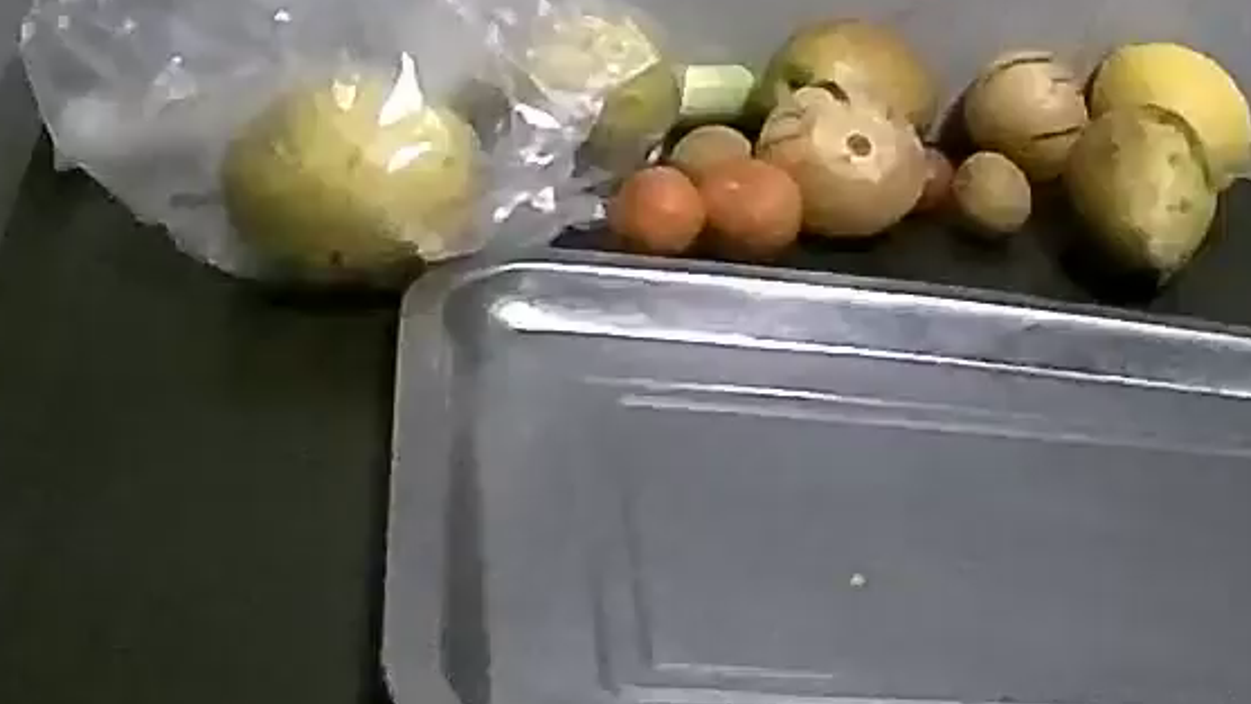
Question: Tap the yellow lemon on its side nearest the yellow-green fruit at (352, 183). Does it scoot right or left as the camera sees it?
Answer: right

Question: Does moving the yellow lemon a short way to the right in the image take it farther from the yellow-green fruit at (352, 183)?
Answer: yes

